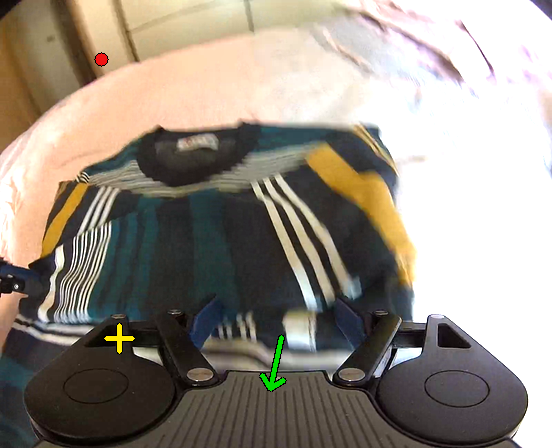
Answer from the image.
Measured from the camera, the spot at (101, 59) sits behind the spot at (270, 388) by 120.8 centimeters.
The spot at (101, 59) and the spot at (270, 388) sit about 235.1 centimeters from each other.
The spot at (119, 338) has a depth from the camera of 6.4 centimeters.
